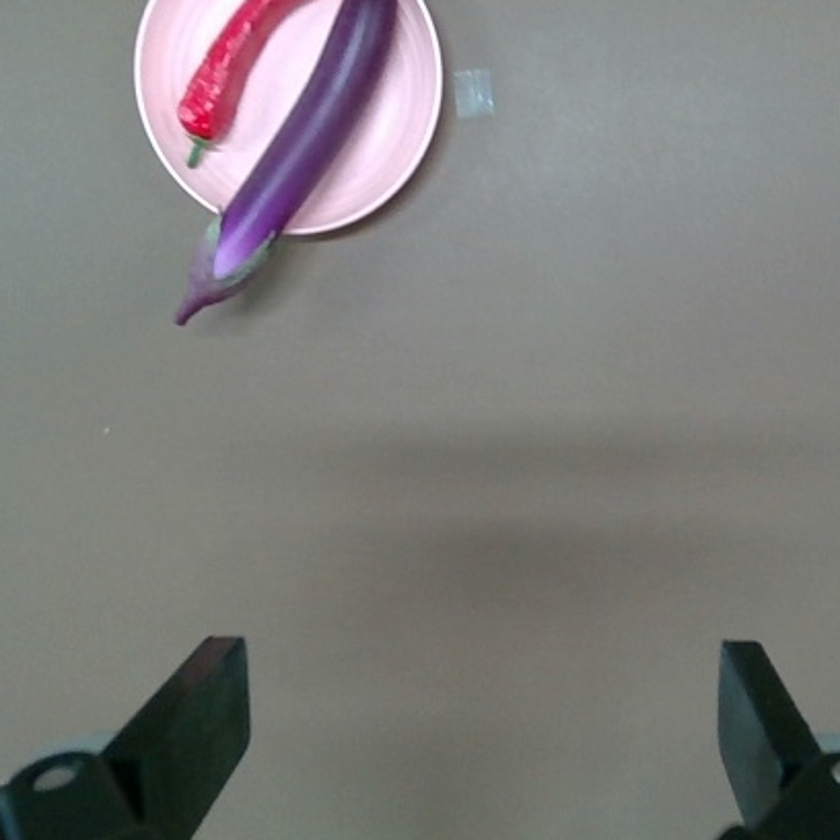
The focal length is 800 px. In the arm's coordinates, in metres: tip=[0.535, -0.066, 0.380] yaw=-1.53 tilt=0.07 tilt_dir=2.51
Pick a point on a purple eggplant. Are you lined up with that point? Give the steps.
Purple eggplant: at (305, 149)
Spot straight below the gripper: (547, 364)
Gap right in the picture ≈ -0.143 m
Gap up in the picture ≈ 0.143 m
Picture right, in the arm's axes = (cos(yaw), sin(yaw)) = (cos(-1.53), sin(-1.53)) = (0.041, -0.999)
Picture up, in the arm's axes = (-sin(yaw), cos(yaw)) = (0.999, 0.041)
Move = gap right * picture right + gap up * picture up = -0.143 * (0.041, -0.999) + 0.143 * (0.999, 0.041) = (0.137, 0.149) m
Goal = tip + move = (0.535, -0.066) + (0.137, 0.149) = (0.672, 0.083) m
Distance to move = sqrt(0.137^2 + 0.149^2) = 0.202 m
Lined up (within 0.02 m)? 0.202 >= 0.02, so no
